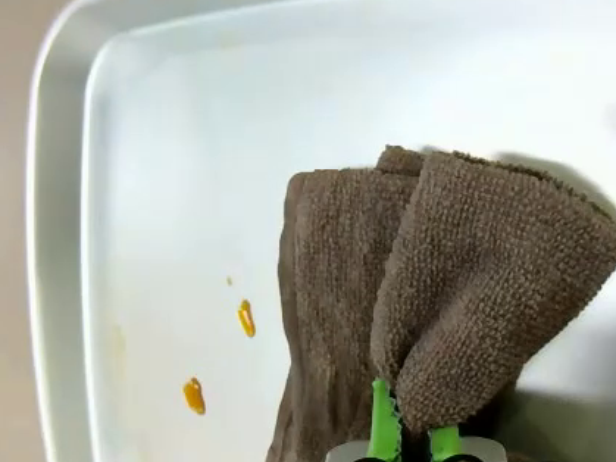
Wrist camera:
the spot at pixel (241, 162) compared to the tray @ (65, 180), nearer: the spot at pixel (241, 162)
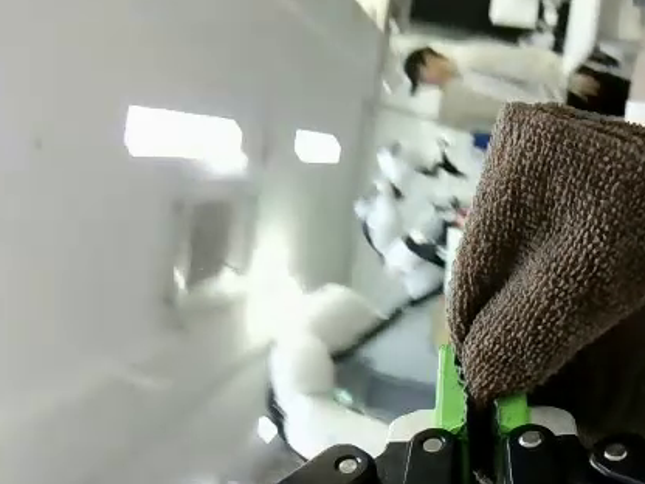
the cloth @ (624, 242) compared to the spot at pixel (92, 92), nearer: the cloth @ (624, 242)
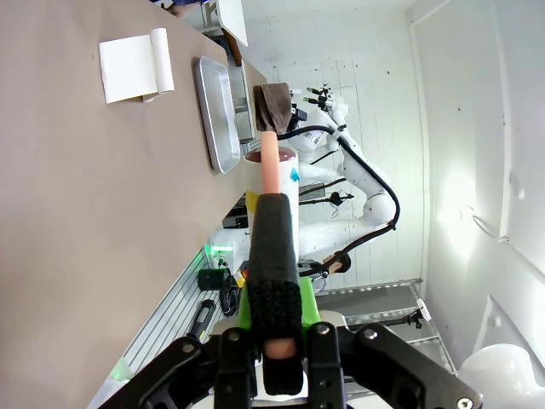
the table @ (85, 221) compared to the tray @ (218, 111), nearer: the table
